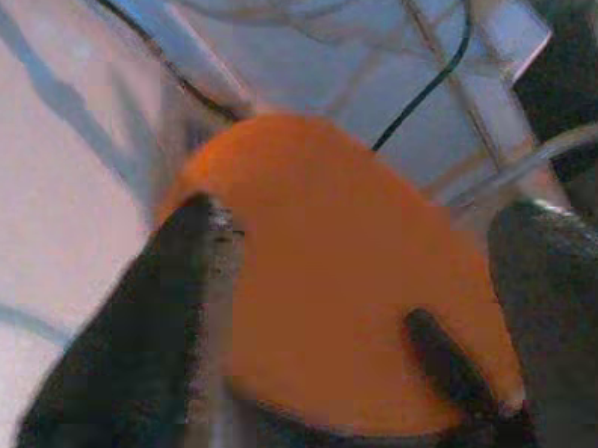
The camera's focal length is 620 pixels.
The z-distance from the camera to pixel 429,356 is 31.8 centimeters.
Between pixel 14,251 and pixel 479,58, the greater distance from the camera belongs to pixel 479,58.
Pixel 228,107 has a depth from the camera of 55.4 centimeters.
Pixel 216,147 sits 35.8 centimeters from the camera.
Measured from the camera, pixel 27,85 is 28.8 centimeters away.
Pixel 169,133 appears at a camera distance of 42.3 centimeters.
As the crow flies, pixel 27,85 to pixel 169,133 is 14.0 centimeters.
